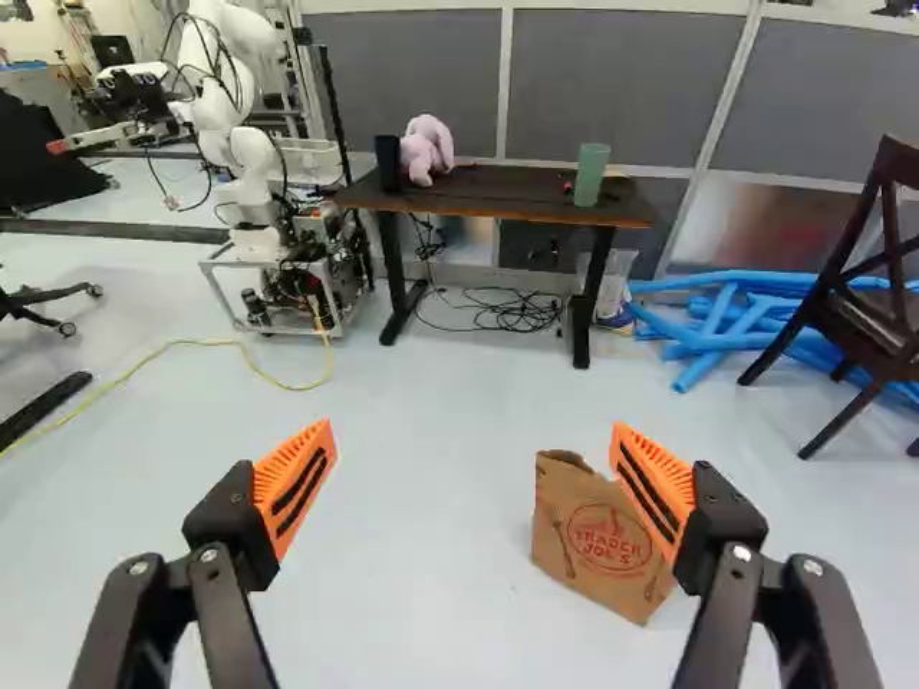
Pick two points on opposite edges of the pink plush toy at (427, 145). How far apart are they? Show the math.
Real size: about 27.2 cm
Edge pixels: (427, 114), (427, 185)
Apparent size = 185 - 114 = 71 px
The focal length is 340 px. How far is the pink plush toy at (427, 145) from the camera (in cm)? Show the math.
Distance = focal length * real size / apparent size = 340 * 27.2 / 71 = 130.3 cm
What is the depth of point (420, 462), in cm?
112.2
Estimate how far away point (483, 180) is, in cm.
133.7
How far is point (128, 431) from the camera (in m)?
1.20
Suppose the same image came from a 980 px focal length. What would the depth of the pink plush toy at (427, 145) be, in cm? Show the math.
Distance = focal length * real size / apparent size = 980 * 27.2 / 71 = 375.4 cm
